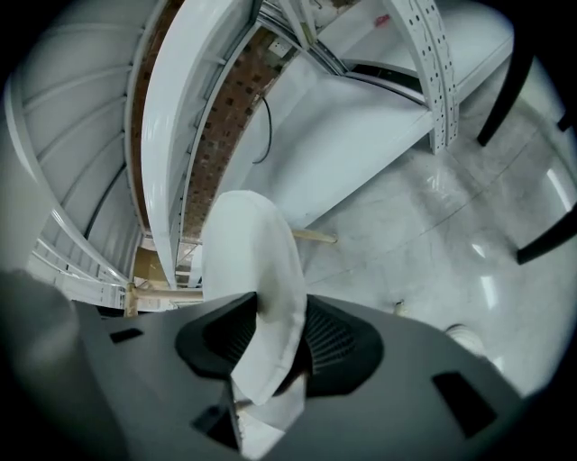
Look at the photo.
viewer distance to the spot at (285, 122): 24.4 in.
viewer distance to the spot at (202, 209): 46.4 in.
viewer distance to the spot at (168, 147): 6.2 in.
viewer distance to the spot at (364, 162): 12.3 in.
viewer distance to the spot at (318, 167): 16.6 in.
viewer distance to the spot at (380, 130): 10.5 in.
